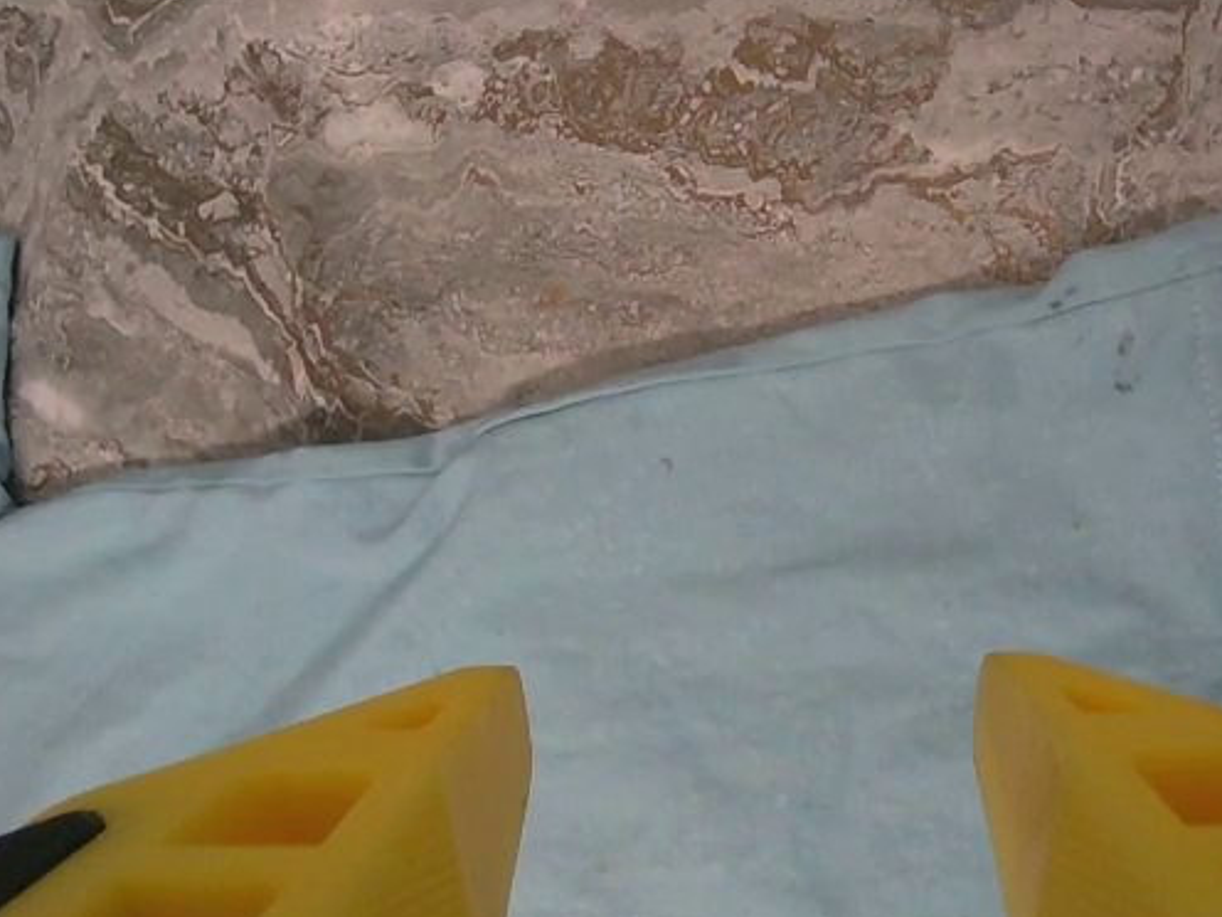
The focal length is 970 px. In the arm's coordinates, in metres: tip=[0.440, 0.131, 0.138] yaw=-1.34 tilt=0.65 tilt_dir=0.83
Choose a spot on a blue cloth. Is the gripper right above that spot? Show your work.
Blue cloth: at (750, 563)
Going straight down, the gripper lands at: (969, 547)
Offset right in the image ≈ -0.049 m
Offset up in the image ≈ -0.005 m
Image right, in the arm's axes = (cos(yaw), sin(yaw)) = (cos(-1.34), sin(-1.34)) = (0.229, -0.973)
Image up, in the arm's axes = (-sin(yaw), cos(yaw)) = (0.973, 0.229)
Move = offset right * image right + offset up * image up = -0.049 * (0.229, -0.973) + (-0.005) * (0.973, 0.229) = (-0.016, 0.047) m
Target = tip + move = (0.440, 0.131) + (-0.016, 0.047) = (0.424, 0.178) m
Length of the move = sqrt((-0.016)^2 + 0.047^2) = 0.050 m
Lined up (within 0.02 m)? 0.050 >= 0.02, so no
